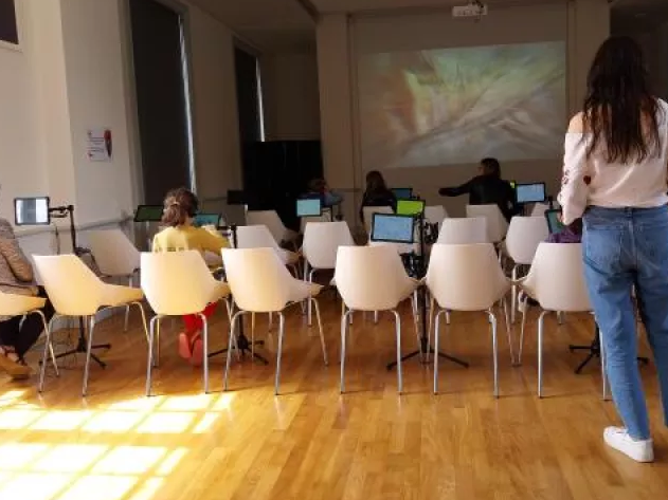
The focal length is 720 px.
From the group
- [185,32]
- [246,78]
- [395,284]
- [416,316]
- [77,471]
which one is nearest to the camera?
[77,471]

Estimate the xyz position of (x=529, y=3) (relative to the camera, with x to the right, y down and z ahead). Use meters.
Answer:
(2.93, -3.69, 10.60)

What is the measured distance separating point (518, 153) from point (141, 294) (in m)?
7.68

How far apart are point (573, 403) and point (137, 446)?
2188 millimetres

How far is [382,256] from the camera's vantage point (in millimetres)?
3975

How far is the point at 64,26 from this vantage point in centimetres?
582

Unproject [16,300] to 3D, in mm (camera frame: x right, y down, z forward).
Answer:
(-1829, 292, 4215)

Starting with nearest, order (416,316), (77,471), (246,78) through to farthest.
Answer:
1. (77,471)
2. (416,316)
3. (246,78)

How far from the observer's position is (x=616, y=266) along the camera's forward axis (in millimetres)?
2804

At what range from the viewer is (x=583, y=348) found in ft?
15.0

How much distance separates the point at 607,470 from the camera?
2893mm

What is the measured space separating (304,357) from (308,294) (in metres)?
0.65

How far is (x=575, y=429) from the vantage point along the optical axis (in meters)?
3.35

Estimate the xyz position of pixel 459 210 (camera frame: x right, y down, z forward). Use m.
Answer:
(1.96, -0.61, 11.11)

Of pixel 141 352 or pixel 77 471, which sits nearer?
pixel 77 471

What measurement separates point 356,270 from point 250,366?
3.85 feet

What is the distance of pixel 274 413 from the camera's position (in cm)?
380

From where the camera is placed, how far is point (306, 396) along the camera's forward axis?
13.3 feet

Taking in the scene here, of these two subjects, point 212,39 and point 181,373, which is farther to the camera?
point 212,39

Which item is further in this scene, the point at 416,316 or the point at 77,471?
the point at 416,316

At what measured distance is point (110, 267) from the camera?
19.4 ft

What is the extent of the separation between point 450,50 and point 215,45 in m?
3.55

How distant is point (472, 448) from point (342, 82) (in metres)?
8.46
